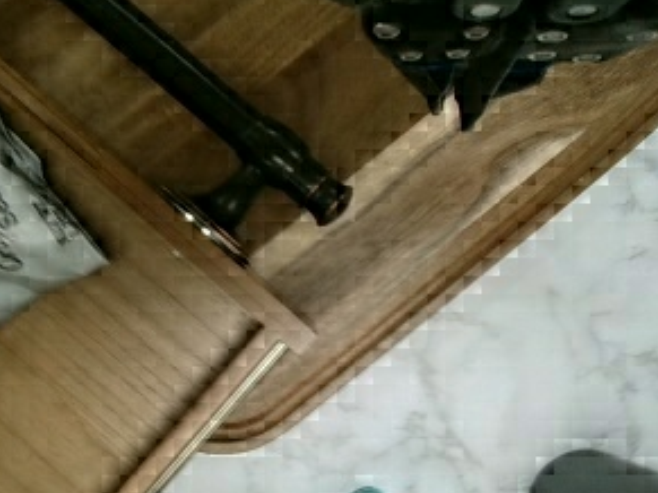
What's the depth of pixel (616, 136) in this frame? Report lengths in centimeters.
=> I'd say 40 centimeters.
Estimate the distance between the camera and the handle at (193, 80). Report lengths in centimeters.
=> 33 centimeters.
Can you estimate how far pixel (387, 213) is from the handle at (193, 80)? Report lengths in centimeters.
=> I get 13 centimeters.
